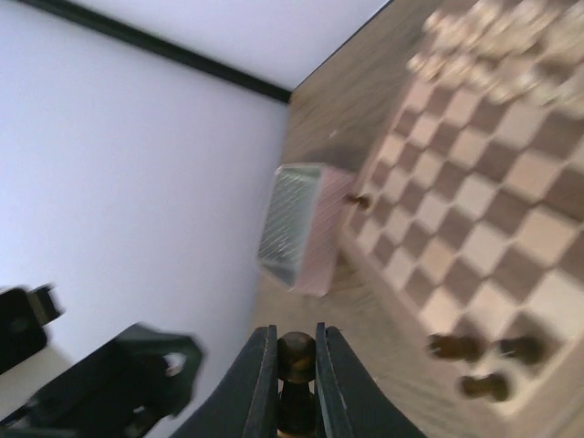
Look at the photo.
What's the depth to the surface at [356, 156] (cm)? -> About 48.7 cm
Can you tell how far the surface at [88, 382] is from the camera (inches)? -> About 8.4 in
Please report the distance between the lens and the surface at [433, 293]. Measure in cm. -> About 28.7 cm
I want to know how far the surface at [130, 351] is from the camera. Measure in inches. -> About 8.9 in
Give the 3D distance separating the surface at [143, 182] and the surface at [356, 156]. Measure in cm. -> About 43.6 cm
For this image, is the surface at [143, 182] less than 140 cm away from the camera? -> Yes
